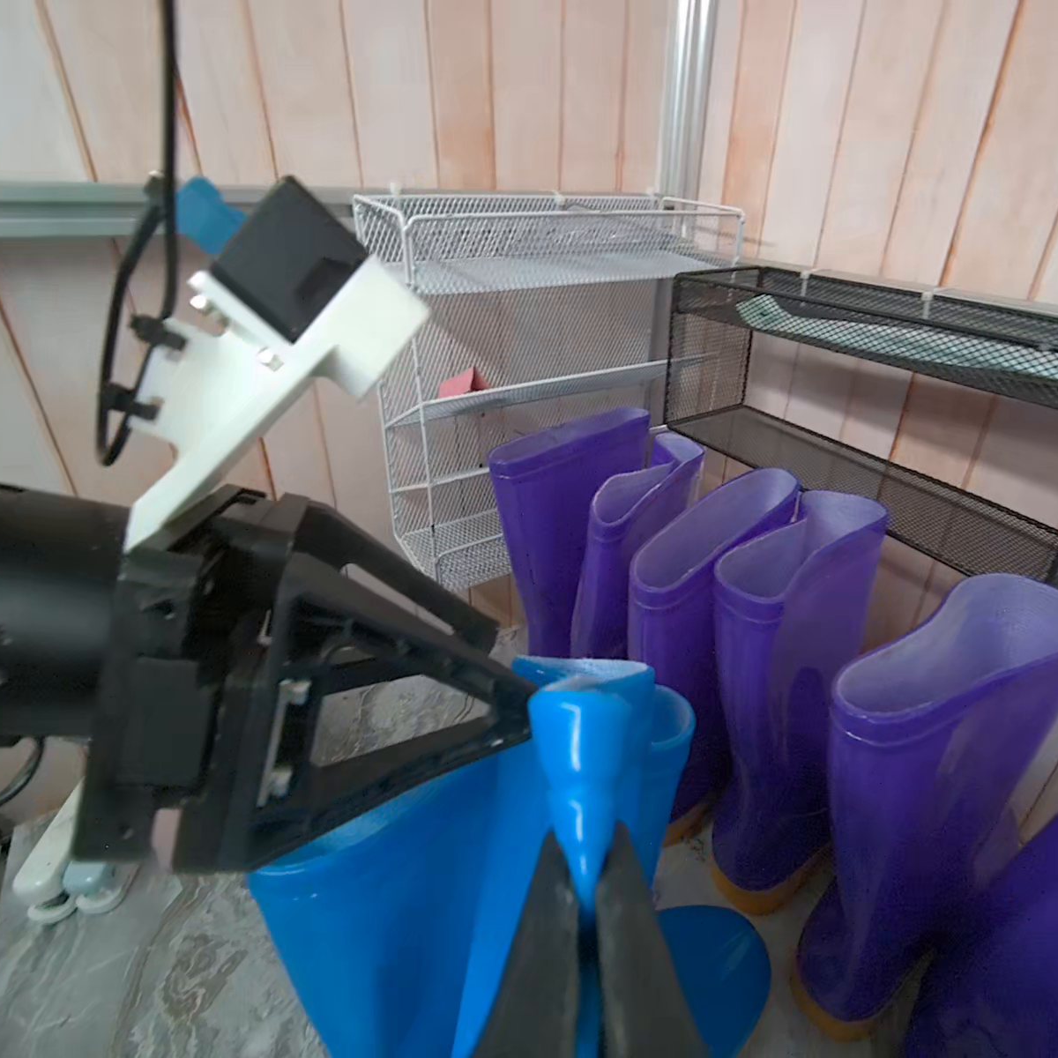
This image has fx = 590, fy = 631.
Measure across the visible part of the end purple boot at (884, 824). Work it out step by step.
Physical span ≈ 28.7 cm
Edge pixels: (799, 999), (1007, 575)
Apparent span = √((1007 − 799)² + (999 − 575)²) = 472 px
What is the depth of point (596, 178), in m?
0.626
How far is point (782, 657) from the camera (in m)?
0.327
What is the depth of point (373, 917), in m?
0.197
